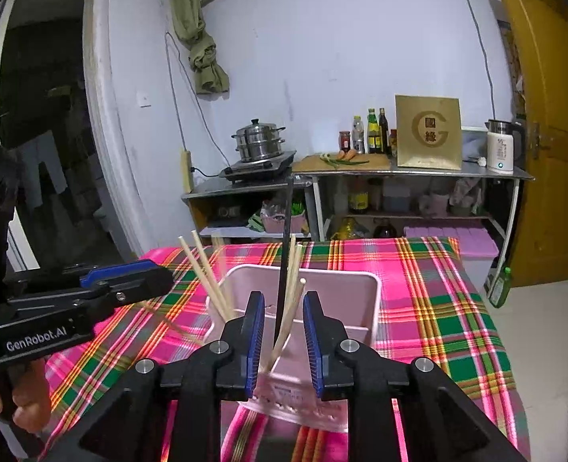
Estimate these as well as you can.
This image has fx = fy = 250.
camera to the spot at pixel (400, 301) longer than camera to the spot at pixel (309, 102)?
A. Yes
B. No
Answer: B
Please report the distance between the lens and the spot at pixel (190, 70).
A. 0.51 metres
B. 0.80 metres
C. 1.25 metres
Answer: C
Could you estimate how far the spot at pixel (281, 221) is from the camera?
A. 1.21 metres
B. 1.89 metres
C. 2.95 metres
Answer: A
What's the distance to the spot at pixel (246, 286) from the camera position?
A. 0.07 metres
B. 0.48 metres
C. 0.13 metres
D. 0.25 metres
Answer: D
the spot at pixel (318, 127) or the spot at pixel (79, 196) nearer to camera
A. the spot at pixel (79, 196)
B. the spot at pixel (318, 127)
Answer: B
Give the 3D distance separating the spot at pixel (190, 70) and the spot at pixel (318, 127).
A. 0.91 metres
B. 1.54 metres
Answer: A
